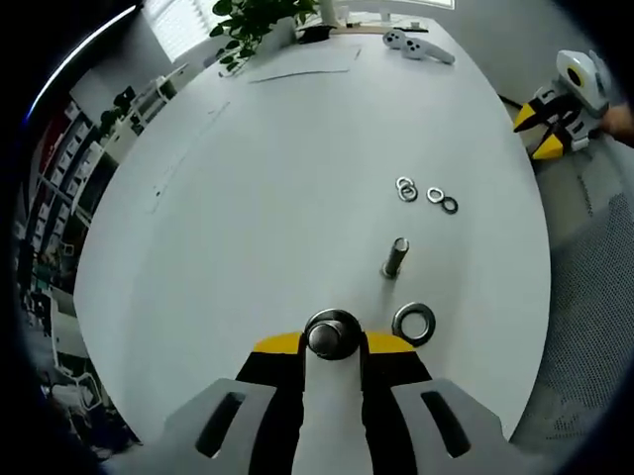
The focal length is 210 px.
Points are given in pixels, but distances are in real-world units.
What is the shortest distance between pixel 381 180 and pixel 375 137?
6.9 centimetres

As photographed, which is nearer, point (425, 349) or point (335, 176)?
point (425, 349)

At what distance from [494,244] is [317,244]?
0.566ft

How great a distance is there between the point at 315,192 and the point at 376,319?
0.439 ft

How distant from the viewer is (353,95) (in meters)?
0.269

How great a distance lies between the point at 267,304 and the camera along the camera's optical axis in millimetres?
175

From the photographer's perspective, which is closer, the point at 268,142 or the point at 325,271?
the point at 325,271

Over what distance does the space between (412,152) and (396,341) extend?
0.200 meters

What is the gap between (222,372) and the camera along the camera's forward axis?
15.6 cm

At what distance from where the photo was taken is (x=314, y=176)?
21.7 cm

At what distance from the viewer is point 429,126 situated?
22.1 cm

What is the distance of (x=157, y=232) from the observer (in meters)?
0.242

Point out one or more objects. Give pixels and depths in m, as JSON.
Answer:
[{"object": "large washer", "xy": [414, 324], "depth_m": 0.147}]

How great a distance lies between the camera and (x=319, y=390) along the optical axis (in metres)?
0.140

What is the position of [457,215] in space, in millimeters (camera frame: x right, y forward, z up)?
(123, 172, 25)

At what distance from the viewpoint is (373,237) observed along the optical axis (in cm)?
18.0

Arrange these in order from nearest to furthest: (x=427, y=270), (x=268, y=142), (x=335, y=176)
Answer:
(x=427, y=270) < (x=335, y=176) < (x=268, y=142)

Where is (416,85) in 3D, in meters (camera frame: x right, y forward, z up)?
(0.153, 0.264, 0.269)
